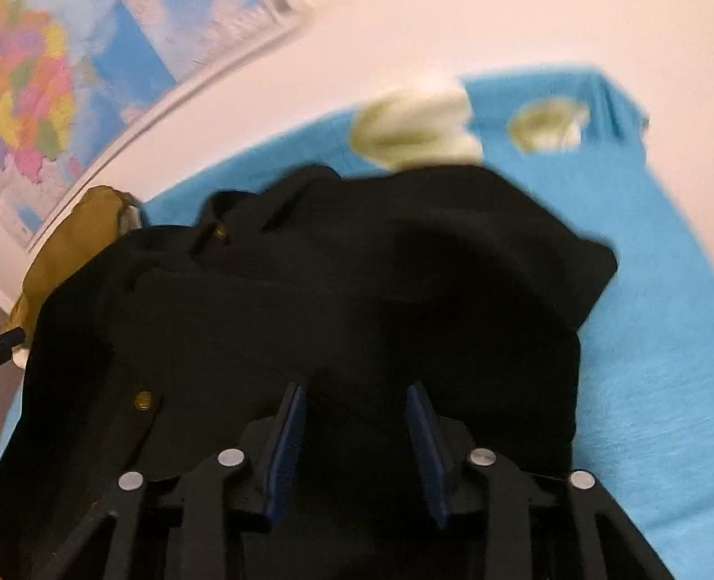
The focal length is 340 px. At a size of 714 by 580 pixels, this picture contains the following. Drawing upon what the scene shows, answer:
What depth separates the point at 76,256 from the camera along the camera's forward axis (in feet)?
1.158

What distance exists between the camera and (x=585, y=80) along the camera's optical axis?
0.721ft

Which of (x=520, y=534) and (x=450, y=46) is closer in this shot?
(x=520, y=534)

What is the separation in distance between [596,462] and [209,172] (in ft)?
1.372

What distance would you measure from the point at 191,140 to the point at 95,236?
20.3 centimetres

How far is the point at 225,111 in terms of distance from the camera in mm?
305

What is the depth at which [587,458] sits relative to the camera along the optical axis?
0.330ft

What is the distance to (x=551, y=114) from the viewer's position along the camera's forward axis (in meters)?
0.259

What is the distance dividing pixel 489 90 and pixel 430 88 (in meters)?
0.058

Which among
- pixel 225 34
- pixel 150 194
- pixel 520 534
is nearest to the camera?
pixel 520 534

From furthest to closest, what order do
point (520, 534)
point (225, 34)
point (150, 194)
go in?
point (150, 194), point (225, 34), point (520, 534)

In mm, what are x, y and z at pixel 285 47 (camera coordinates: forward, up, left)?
(267, 237, 67)

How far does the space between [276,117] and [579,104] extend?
0.984 feet

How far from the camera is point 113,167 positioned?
1.129 ft

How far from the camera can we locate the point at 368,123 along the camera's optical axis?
0.317 metres

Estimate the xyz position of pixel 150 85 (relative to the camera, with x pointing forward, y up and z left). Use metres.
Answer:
(0.281, 0.233, 0.228)

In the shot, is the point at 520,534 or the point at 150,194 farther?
the point at 150,194

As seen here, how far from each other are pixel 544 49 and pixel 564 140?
4.18 inches

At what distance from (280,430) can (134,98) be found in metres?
0.407

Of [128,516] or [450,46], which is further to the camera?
[450,46]

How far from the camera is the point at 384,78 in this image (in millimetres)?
288

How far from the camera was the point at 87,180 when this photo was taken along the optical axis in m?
0.361

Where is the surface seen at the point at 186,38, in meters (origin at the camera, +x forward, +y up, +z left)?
(0.250, 0.265, 0.173)
